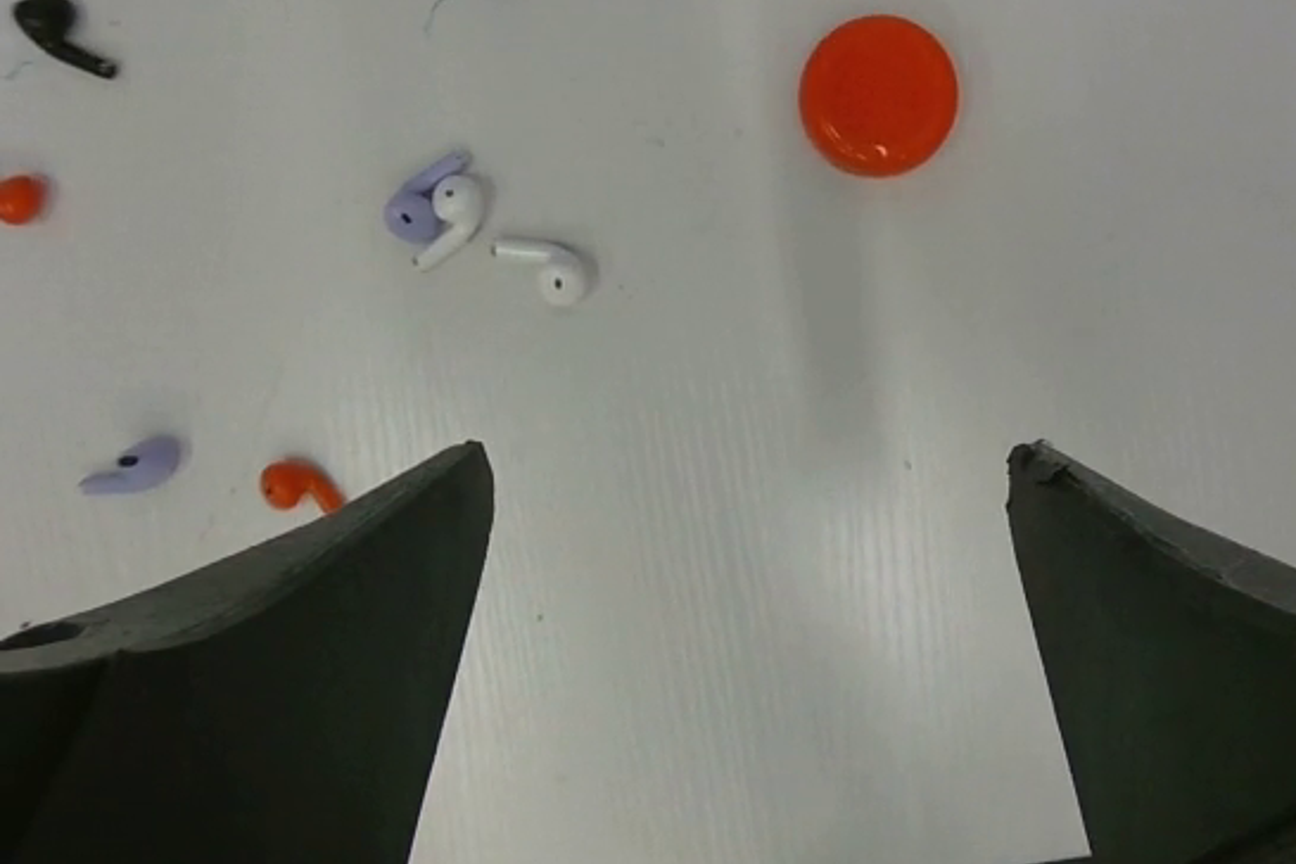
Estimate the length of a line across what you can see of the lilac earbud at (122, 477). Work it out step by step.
True size: about 3.4 cm
Edges: (89, 494), (178, 449)
Size in the image = sqrt((178 - 89)^2 + (494 - 449)^2) = 100 px
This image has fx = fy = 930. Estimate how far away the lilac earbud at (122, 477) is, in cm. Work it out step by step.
Distance from the camera = focal length * true size / size in the image = 930 * 3.4 / 100 = 31.6 cm
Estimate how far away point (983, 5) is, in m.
0.30
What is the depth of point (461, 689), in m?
0.30
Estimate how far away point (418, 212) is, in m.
0.29
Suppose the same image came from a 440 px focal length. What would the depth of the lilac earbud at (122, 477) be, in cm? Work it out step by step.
Distance from the camera = focal length * true size / size in the image = 440 * 3.4 / 100 = 15.0 cm
